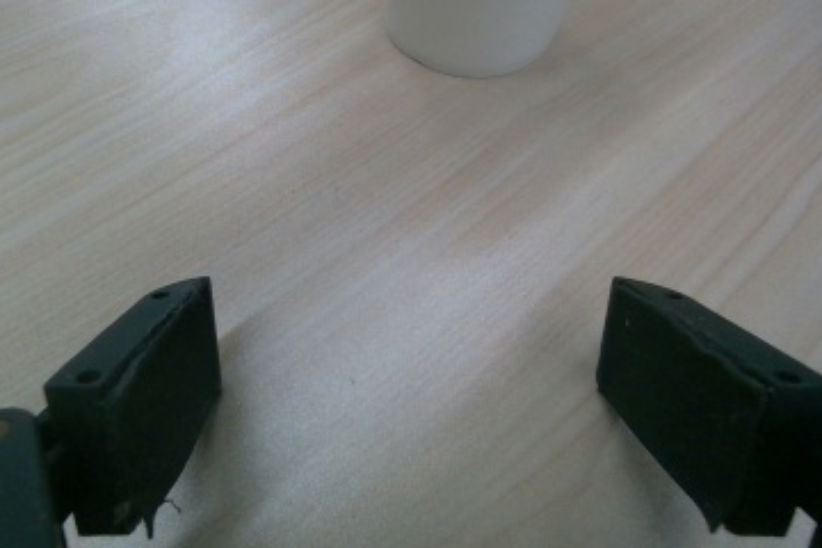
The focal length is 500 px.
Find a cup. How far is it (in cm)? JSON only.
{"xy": [473, 39], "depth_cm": 14.2}
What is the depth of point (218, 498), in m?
0.100
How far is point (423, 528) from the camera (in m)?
0.096
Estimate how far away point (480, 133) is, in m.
0.144
